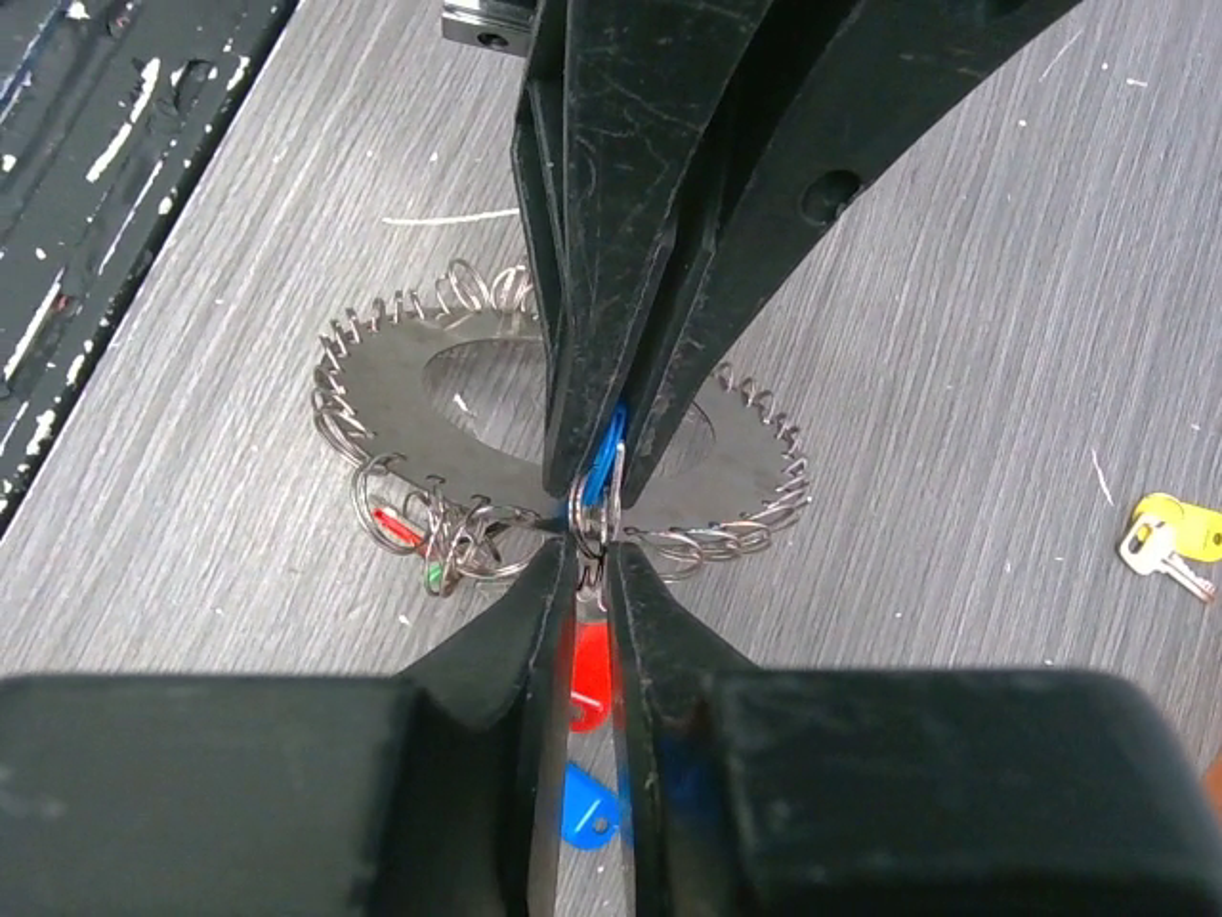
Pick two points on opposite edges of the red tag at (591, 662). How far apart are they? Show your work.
True span ~ 3.7 cm
Edge pixels: (591, 623), (591, 728)
Apparent span = 728 - 623 = 105 px
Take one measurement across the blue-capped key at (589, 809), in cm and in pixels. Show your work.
True span ~ 2.6 cm
Edge pixels: (589, 774), (589, 849)
Apparent span = 849 - 774 = 75 px
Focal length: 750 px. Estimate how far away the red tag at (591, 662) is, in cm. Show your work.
Depth = focal length * true span / apparent span = 750 * 3.7 / 105 = 26.4 cm
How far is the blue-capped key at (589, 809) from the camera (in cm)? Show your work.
Depth = focal length * true span / apparent span = 750 * 2.6 / 75 = 26.0 cm
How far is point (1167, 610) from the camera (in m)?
0.320
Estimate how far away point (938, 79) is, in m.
0.087
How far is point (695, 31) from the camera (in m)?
0.083
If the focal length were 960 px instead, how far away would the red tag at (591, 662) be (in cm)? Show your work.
Depth = focal length * true span / apparent span = 960 * 3.7 / 105 = 33.8 cm
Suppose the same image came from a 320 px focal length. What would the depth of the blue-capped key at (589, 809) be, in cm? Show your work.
Depth = focal length * true span / apparent span = 320 * 2.6 / 75 = 11.1 cm
